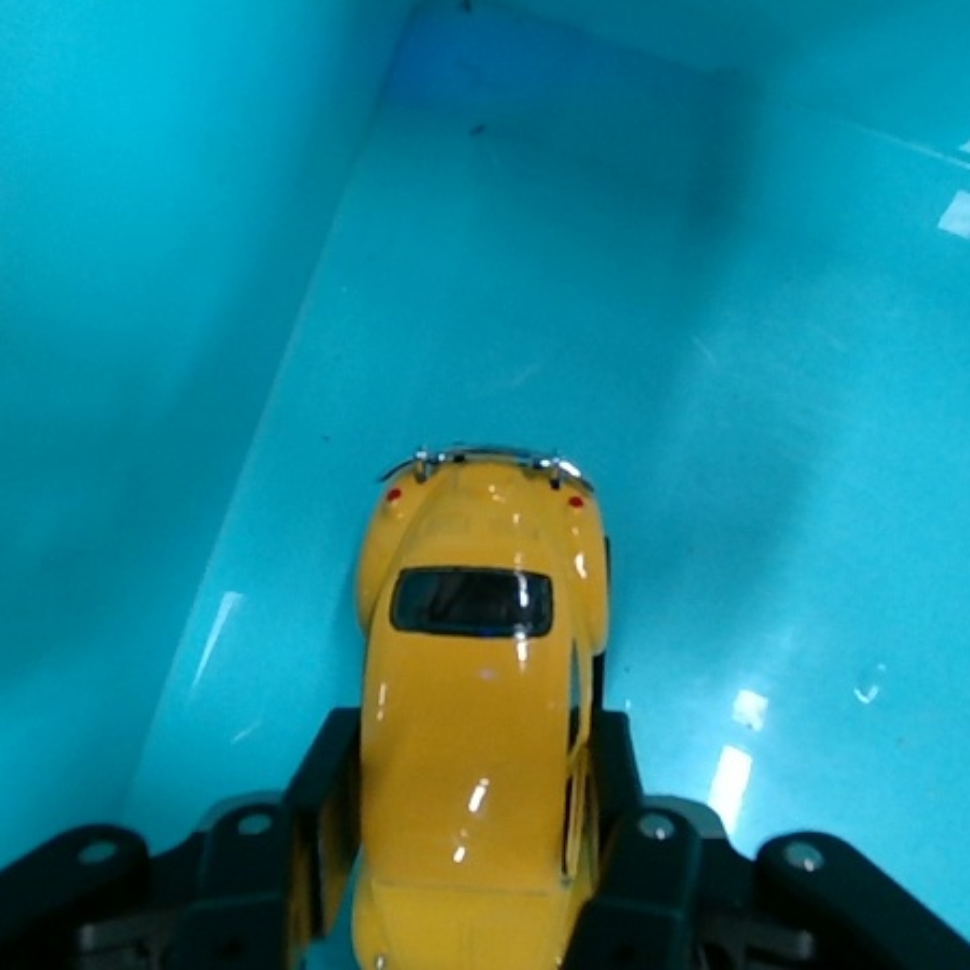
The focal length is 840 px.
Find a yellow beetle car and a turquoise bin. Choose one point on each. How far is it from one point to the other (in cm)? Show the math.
Yellow beetle car: at (480, 581), depth ≈ 14.2 cm
Turquoise bin: at (949, 441), depth ≈ 18.1 cm
Difference in the image plane ≈ 10.3 cm
Depth difference = 18.1 - 14.2 = 3.9 cm
Distance = √(difference in the image plane² + depth difference²) = √(10.3² + 3.9²) = 11.0 cm
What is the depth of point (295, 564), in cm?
19.5
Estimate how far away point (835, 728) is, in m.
0.184
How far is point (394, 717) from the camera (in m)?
0.140
